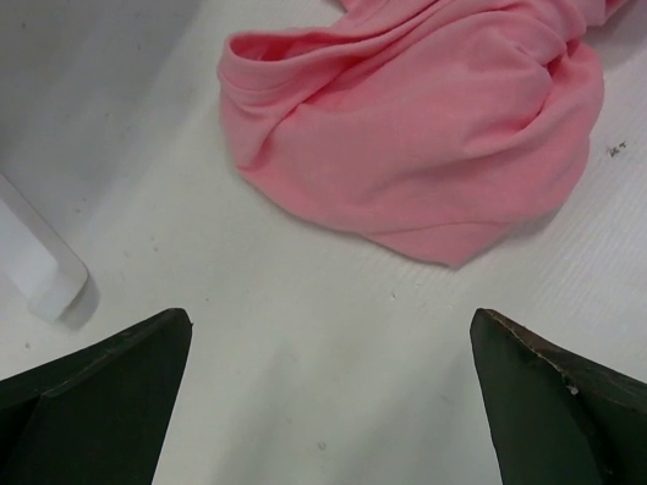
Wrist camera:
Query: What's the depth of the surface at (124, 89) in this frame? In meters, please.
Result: About 0.297m from the camera.
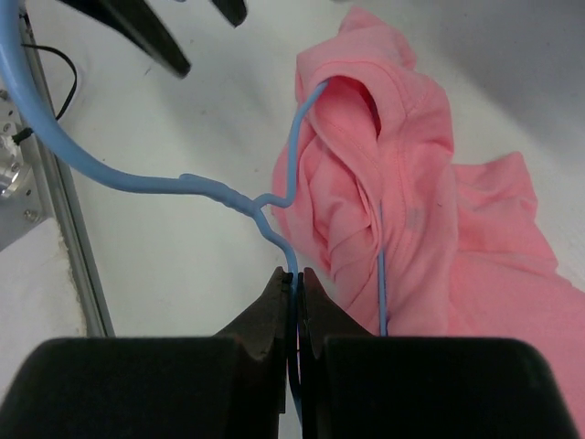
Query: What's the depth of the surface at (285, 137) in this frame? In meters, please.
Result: About 0.284m from the camera.
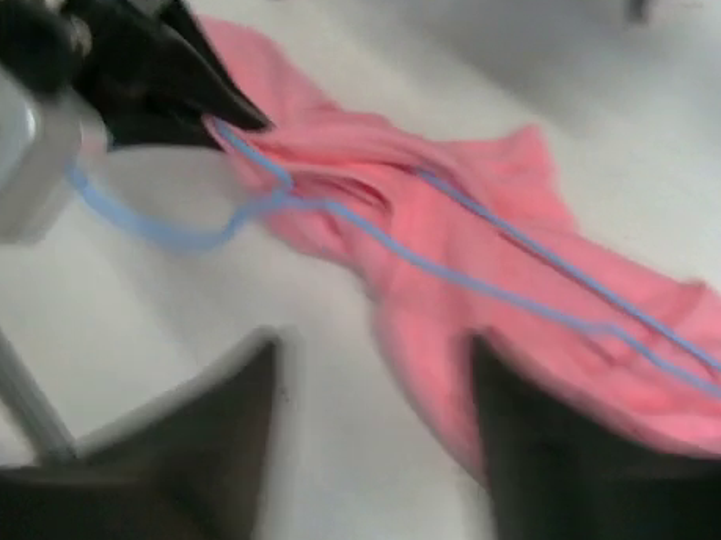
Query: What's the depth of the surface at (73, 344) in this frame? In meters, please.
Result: About 0.404m from the camera.
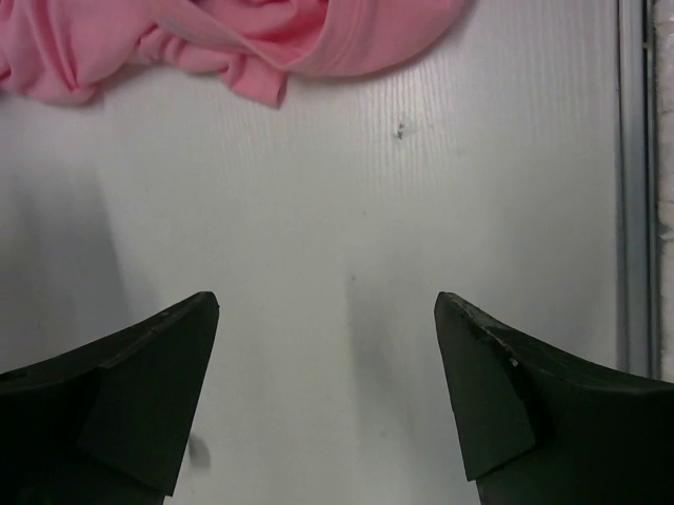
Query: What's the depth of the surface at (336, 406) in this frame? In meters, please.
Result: About 0.300m from the camera.
